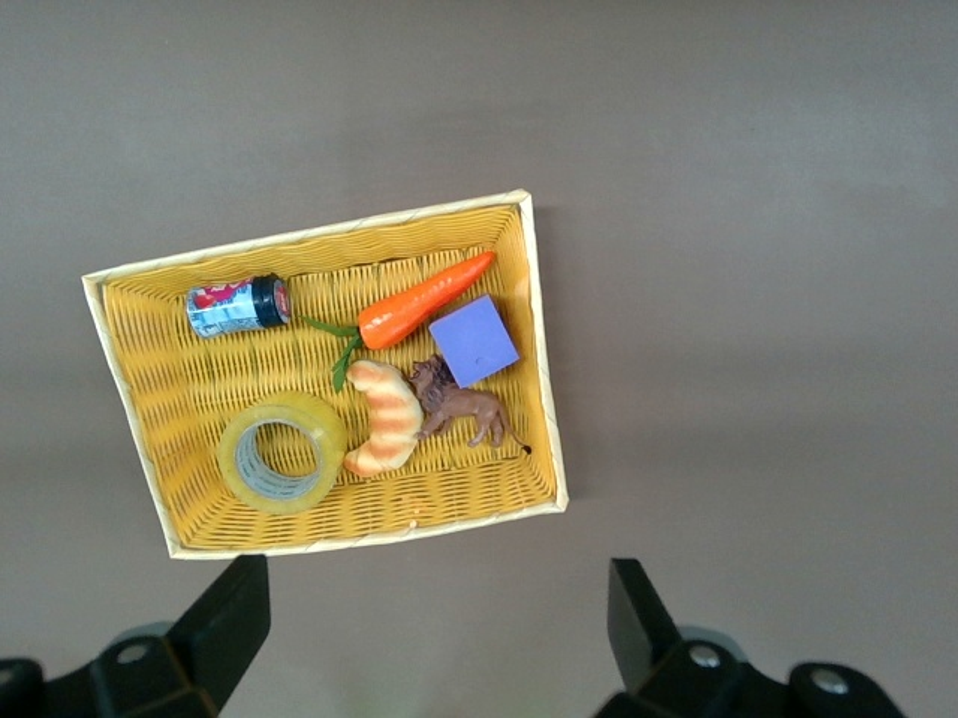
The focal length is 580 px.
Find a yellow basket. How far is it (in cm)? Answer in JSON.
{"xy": [184, 382], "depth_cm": 56.9}
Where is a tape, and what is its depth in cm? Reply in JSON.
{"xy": [274, 492], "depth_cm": 55.6}
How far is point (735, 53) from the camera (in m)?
0.519
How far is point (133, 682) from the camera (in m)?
0.098
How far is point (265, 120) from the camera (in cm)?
53.0
